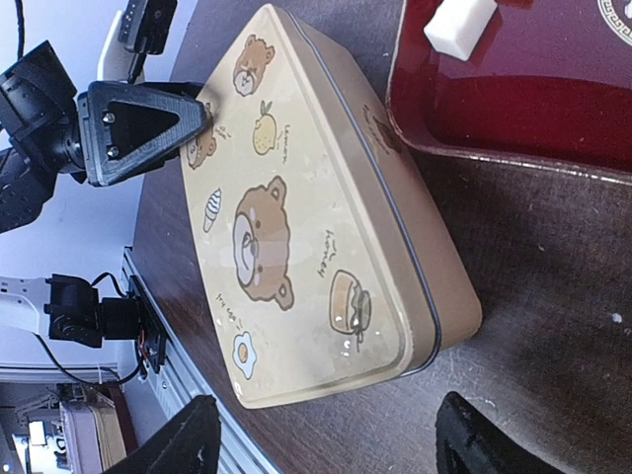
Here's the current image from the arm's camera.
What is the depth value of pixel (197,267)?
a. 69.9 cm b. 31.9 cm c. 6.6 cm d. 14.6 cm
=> b
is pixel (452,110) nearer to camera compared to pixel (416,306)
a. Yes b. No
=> b
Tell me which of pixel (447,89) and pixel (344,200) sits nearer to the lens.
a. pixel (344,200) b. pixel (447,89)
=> a
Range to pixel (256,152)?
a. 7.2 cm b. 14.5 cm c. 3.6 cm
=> b
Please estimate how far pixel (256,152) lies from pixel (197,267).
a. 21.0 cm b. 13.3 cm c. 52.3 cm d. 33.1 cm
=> a
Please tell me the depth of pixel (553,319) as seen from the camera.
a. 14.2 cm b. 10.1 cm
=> b
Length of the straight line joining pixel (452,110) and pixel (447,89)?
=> 1.2 cm
